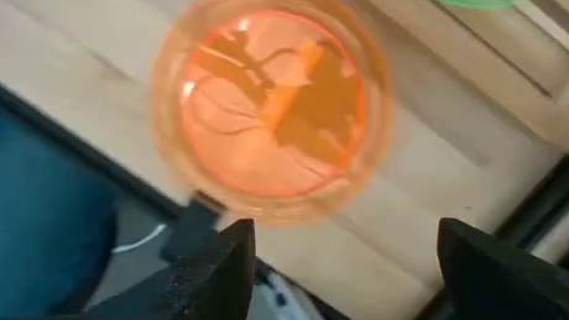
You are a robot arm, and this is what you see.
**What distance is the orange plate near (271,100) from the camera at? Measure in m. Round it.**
0.25 meters

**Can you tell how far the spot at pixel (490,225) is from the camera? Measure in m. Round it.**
0.26 meters

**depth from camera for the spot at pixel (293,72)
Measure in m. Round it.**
0.25 meters

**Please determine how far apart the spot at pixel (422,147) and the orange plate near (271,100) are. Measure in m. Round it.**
0.10 meters

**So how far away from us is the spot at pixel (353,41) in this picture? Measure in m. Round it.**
0.24 meters

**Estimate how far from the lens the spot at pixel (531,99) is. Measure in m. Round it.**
0.22 meters

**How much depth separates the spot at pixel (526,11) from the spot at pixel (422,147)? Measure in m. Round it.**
0.04 meters

